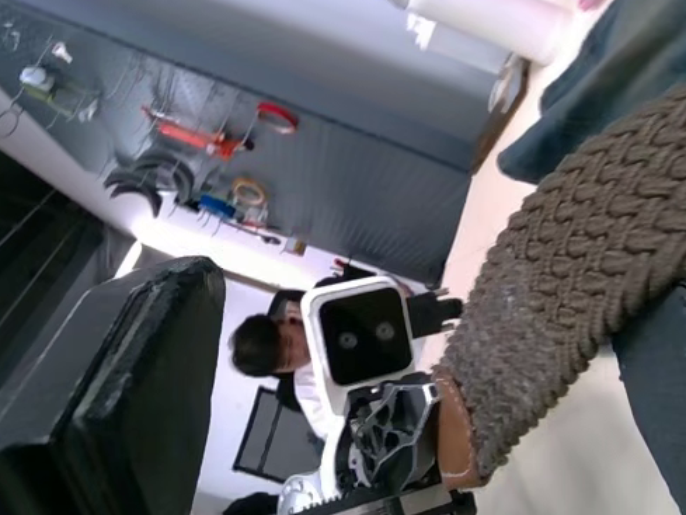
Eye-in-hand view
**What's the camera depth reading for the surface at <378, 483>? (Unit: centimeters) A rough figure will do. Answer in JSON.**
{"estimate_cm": 20}

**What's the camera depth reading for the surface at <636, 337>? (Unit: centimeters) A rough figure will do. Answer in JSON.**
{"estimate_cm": 8}

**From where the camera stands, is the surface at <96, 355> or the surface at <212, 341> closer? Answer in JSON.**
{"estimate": "surface at <96, 355>"}

